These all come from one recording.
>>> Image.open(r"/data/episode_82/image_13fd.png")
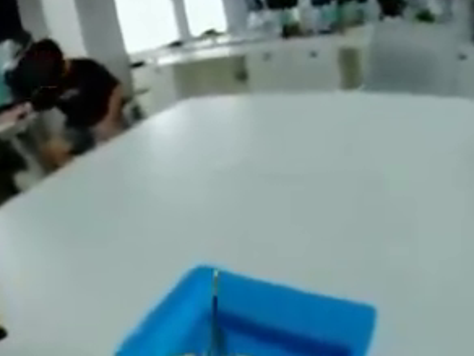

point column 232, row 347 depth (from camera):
10.9 inches
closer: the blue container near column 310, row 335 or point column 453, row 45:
the blue container near column 310, row 335
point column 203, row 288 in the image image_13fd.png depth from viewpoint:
12.2 inches
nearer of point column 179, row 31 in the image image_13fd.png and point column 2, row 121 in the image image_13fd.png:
point column 2, row 121 in the image image_13fd.png
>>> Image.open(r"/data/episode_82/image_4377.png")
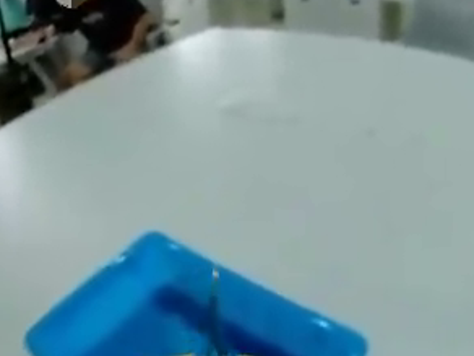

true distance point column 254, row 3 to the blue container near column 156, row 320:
133.8 inches
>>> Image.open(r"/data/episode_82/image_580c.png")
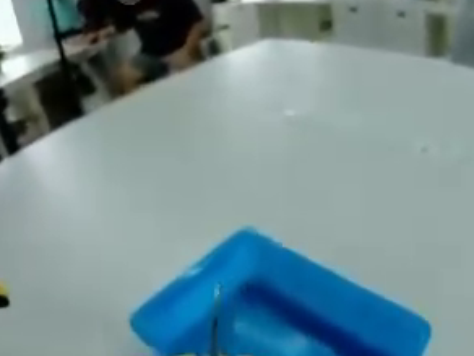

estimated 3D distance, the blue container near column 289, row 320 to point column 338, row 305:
1.8 inches
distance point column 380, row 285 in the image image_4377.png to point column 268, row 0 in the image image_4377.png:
131.8 inches
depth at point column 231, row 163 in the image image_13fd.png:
25.9 inches
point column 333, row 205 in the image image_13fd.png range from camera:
18.4 inches
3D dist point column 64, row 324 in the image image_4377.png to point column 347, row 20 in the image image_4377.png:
102.6 inches
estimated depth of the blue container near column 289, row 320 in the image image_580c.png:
10.0 inches
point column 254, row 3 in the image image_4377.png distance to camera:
121.7 inches
